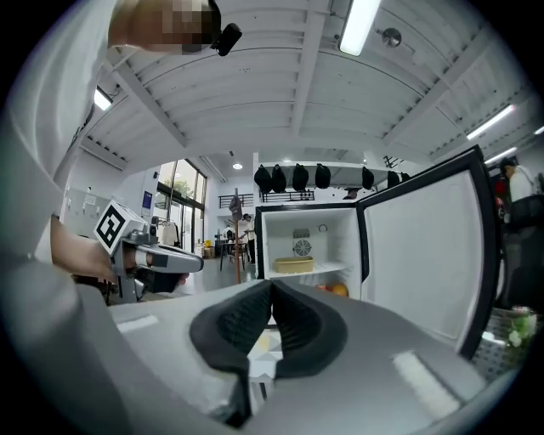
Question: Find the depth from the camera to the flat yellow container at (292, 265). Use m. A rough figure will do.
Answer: 0.5 metres

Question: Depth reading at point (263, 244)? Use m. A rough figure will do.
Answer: 0.5 metres

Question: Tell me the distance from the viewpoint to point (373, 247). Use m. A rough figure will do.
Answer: 0.4 metres

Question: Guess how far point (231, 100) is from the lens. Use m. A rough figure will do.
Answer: 1.4 metres

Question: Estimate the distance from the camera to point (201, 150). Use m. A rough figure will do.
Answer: 2.0 metres

